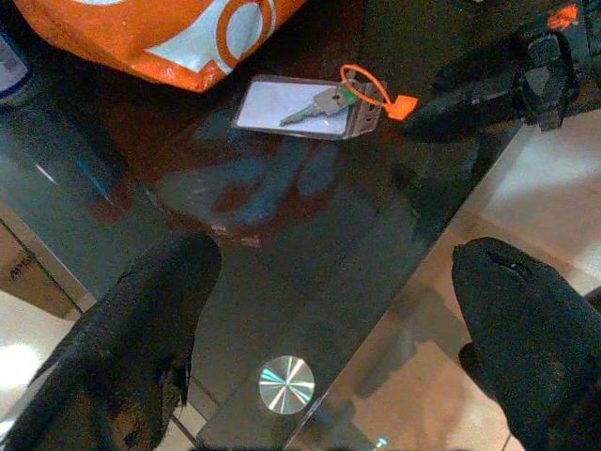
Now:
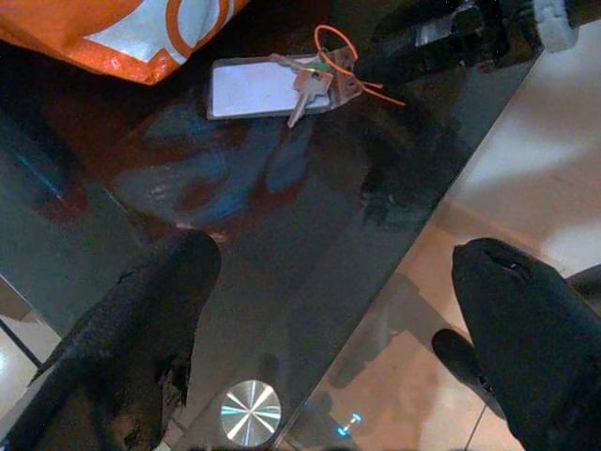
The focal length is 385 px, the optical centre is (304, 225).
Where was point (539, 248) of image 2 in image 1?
[571, 262]
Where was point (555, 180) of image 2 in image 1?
[590, 195]
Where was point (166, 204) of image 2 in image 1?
[203, 206]
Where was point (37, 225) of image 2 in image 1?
[90, 220]
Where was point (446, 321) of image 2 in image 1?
hidden
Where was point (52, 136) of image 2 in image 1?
[105, 141]
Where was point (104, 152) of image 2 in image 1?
[151, 157]
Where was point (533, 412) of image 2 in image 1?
on the gripper
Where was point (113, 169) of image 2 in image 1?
[158, 172]
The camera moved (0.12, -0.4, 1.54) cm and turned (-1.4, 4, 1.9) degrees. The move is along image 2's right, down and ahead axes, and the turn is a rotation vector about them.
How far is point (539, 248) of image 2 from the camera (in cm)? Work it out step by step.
Match in image 1: (571, 262)
Lens distortion: small
With the camera's turn undone = (571, 262) rotated by (1.4, -4, -1.9) degrees = (533, 243)
Shift in x = 533 - 539 = -6 px, too small to triangulate
Depth ≈ 83.1 cm
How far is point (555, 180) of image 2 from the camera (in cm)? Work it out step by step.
Match in image 1: (590, 195)
Lens distortion: small
With the camera's turn undone = (590, 195) rotated by (1.4, -4, -1.9) degrees = (550, 179)
Shift in x = 550 - 555 = -5 px, too small to triangulate
Depth ≈ 67.0 cm
